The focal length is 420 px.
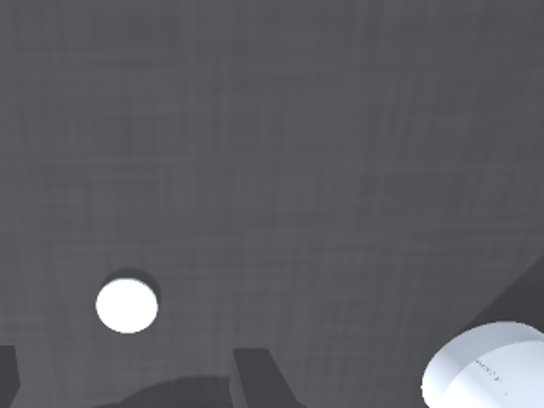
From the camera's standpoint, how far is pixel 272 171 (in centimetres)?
16.1

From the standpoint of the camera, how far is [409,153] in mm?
171

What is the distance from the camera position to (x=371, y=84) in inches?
6.34

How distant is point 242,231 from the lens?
0.164 meters

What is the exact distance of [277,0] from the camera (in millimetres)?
147

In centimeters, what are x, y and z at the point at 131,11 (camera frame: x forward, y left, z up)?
(13.6, 4.5, 5.9)

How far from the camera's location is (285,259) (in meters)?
0.171

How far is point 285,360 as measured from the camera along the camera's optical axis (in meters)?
0.185

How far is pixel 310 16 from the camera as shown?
15.1 centimetres

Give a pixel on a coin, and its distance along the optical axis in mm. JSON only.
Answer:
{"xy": [127, 304], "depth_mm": 158}
